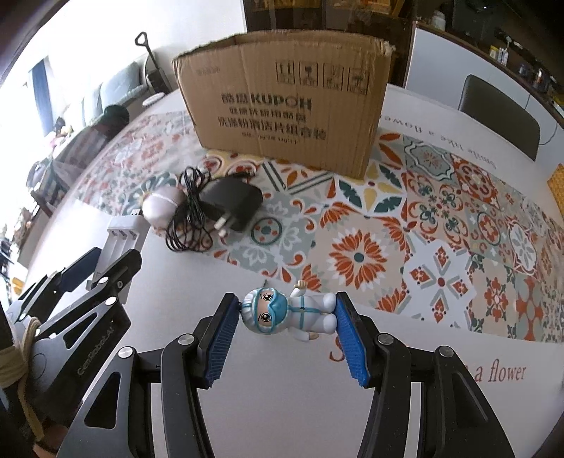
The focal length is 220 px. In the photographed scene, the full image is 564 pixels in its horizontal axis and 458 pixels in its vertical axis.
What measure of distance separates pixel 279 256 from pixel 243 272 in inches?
1.41

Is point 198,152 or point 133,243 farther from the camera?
point 198,152

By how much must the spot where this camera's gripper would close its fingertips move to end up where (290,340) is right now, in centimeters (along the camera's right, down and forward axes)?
(0.3, 4.0, 2.9)

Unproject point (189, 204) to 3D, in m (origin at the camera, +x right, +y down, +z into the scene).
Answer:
(-0.097, -0.038, 0.204)

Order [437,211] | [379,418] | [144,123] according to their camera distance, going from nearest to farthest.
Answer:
1. [379,418]
2. [437,211]
3. [144,123]

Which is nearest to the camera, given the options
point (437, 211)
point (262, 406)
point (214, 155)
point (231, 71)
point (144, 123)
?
point (262, 406)

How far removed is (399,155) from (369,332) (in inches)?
10.74

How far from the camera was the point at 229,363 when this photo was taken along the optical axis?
0.496ft

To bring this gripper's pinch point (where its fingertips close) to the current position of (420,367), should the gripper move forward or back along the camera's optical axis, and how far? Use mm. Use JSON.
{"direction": "back", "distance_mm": 68}

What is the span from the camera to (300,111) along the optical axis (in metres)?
0.183

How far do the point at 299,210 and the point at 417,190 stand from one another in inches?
5.97

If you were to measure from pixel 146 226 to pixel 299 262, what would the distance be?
13.7cm

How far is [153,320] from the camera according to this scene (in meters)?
0.170

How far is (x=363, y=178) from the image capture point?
0.238 m

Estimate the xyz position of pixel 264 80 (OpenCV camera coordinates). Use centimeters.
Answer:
(-2.0, -15.2, 16.2)

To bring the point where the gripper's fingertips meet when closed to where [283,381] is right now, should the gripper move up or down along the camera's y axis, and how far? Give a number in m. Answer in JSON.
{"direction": "down", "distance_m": 0.070}

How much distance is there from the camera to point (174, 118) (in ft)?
1.227

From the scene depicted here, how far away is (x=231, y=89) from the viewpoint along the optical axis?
0.181 metres

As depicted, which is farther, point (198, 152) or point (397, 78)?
point (397, 78)

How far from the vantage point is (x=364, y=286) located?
0.176 m

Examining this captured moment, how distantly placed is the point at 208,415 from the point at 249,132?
292 millimetres

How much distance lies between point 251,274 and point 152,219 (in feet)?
0.426

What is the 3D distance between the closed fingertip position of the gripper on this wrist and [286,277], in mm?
56

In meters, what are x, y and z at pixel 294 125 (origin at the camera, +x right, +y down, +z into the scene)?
(0.009, -0.121, 0.202)

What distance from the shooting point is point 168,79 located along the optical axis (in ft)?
4.496

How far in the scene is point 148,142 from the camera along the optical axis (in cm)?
33.2

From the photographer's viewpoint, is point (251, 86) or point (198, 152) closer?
point (251, 86)
